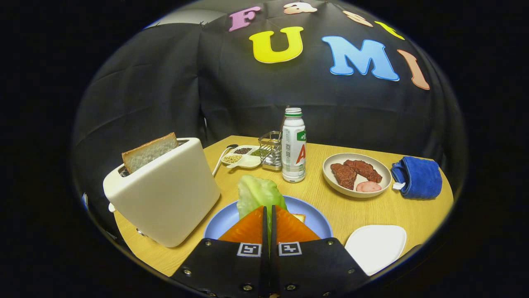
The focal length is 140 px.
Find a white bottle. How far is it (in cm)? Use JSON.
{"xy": [294, 145], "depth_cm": 30.2}
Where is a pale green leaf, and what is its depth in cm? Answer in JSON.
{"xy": [259, 193], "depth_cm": 15.6}
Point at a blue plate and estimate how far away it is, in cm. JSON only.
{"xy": [316, 219], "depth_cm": 20.5}
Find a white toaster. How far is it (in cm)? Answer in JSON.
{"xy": [165, 194], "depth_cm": 15.1}
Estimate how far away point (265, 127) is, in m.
0.730
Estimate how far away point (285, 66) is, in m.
0.529
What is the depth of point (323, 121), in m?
0.589
